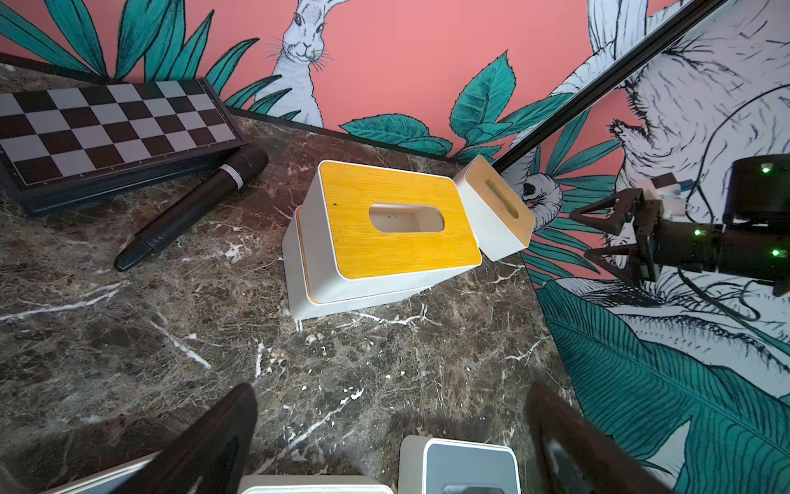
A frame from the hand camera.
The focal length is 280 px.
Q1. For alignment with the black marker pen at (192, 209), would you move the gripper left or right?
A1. Left

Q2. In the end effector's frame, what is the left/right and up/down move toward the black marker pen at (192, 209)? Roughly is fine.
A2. 26 centimetres to the left and 4 centimetres down

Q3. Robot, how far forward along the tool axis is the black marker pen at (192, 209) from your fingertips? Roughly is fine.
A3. 28 centimetres

